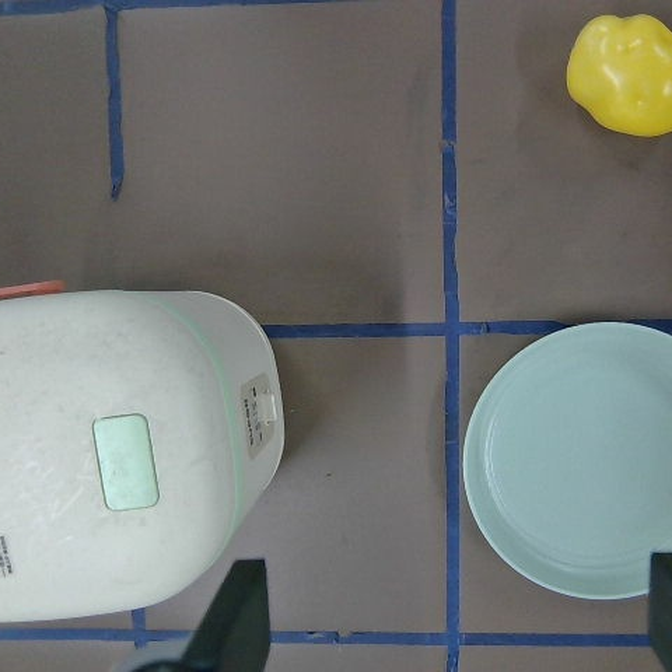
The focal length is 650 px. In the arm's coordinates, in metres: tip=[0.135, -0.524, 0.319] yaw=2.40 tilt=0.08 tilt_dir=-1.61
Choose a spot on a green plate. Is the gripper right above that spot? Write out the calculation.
Green plate: pixel (606, 458)
Going straight down, the gripper lands at: (447, 398)
Gap right in the picture ≈ 0.118 m
Gap up in the picture ≈ -0.045 m
Picture right, in the arm's axes = (cos(yaw), sin(yaw)) = (cos(2.40), sin(2.40)) = (-0.737, 0.675)
Picture up, in the arm's axes = (-sin(yaw), cos(yaw)) = (-0.675, -0.737)
Move = gap right × picture right + gap up × picture up = 0.118 × (-0.737, 0.675) + (-0.045) × (-0.675, -0.737) = (-0.057, 0.113) m
New position = tip + move = (0.135, -0.524) + (-0.057, 0.113) = (0.078, -0.411) m
Length of the move = √((-0.057)² + 0.113²) = 0.127 m
Lined up (within 0.02 m)? 0.127 ≥ 0.02, so no
